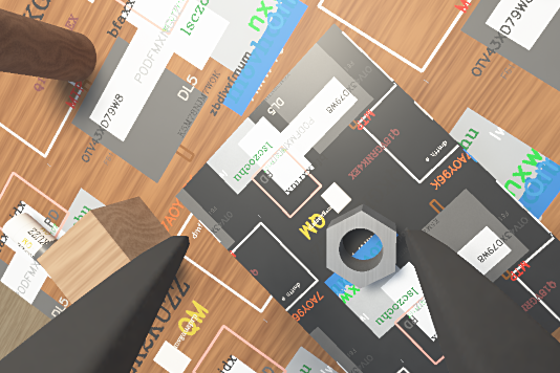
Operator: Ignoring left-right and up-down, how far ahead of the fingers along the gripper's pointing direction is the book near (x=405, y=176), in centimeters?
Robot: Roughly 8.1 centimeters
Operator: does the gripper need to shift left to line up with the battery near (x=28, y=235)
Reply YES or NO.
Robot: YES
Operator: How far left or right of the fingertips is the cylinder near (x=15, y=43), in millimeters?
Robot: 154 millimeters left
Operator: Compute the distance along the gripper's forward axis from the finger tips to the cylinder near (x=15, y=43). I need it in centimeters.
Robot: Roughly 9.1 centimeters
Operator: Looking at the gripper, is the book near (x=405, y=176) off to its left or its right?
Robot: Right
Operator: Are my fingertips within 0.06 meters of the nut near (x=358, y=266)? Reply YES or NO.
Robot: NO
